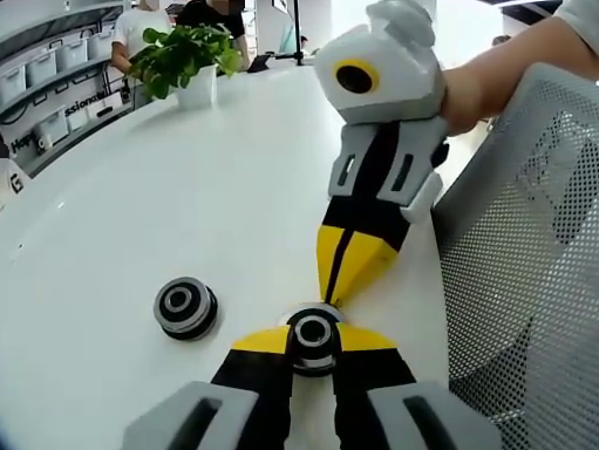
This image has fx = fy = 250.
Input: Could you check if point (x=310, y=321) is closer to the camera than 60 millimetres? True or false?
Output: False
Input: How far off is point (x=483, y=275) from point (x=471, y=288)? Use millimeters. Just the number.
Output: 14
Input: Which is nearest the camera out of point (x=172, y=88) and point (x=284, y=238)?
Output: point (x=284, y=238)
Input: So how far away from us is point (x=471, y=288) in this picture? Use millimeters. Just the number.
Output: 159
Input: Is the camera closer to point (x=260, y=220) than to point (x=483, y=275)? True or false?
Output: False
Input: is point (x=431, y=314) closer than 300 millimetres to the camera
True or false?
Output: True
